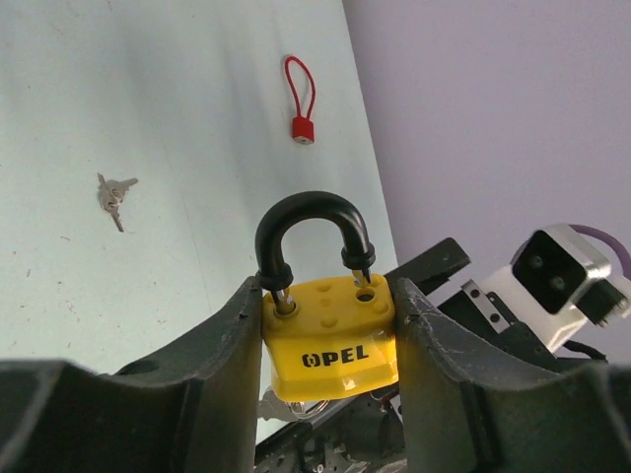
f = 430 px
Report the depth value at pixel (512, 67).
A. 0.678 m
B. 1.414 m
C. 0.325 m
A
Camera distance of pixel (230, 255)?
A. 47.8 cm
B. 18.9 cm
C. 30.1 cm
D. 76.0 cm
A
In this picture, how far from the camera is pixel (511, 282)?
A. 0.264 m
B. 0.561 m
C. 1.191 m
A
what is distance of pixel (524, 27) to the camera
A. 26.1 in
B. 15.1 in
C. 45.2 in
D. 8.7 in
A
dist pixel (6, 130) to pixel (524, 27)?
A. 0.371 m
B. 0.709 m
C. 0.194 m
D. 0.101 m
B
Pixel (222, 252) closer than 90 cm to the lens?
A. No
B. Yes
B
